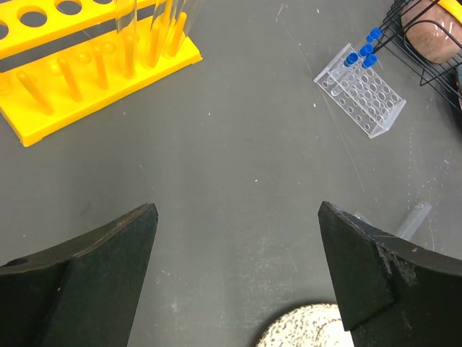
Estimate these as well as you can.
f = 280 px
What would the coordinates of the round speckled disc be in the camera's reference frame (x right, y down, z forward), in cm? [9.4, 18.4, 34.0]
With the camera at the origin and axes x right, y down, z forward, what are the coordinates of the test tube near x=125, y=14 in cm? [-10.5, -15.5, 27.0]
